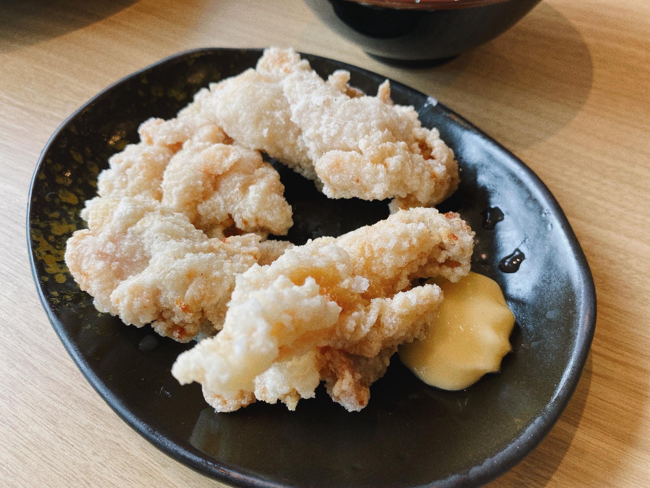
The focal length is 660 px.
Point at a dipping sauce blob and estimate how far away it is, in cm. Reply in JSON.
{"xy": [462, 335], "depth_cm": 22.1}
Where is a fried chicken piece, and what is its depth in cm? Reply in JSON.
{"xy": [330, 309], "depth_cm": 19.4}
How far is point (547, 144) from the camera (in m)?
0.30
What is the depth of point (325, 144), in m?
0.25
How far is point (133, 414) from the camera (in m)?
0.20
